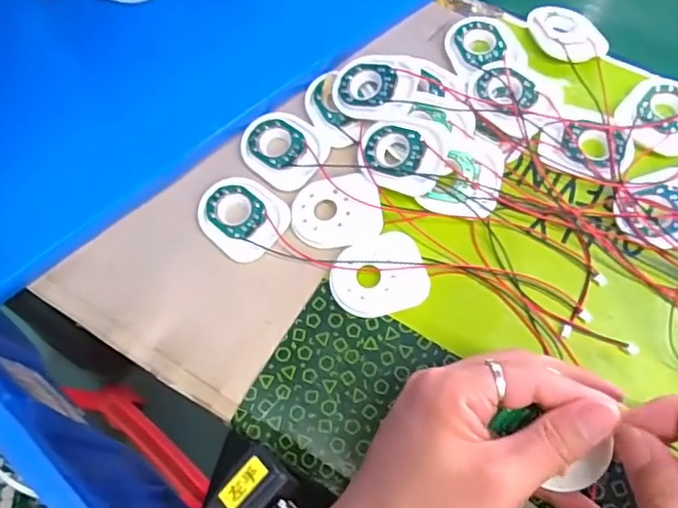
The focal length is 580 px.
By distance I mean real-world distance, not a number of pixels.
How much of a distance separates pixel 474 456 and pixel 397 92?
23.4cm

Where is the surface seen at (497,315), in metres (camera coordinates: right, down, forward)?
(0.094, 0.037, 0.343)

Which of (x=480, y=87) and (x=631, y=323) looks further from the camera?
(x=480, y=87)

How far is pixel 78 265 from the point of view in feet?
1.211

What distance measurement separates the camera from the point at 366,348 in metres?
0.340

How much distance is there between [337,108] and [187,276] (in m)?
0.150

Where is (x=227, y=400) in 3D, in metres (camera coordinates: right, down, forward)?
(-0.065, 0.085, 0.335)

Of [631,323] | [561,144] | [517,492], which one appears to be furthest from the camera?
[561,144]

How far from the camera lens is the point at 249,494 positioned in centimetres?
26.8

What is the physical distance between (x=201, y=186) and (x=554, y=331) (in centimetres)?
24.0

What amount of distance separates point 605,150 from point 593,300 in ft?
0.330

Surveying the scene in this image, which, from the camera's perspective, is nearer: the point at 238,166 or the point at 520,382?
the point at 520,382

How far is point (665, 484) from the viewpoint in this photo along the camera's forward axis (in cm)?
23.2

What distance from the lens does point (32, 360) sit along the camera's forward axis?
0.609 metres

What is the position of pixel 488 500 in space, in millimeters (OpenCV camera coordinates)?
(63, 103, 242)

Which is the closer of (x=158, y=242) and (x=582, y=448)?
(x=582, y=448)

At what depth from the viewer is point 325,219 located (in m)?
0.366

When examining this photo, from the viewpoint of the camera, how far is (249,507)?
263 millimetres

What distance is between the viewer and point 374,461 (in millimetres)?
272

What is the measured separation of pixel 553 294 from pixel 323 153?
171mm

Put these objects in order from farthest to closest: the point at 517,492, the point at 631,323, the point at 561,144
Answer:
the point at 561,144
the point at 631,323
the point at 517,492

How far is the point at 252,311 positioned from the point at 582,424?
193mm

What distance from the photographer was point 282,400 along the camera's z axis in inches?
13.01
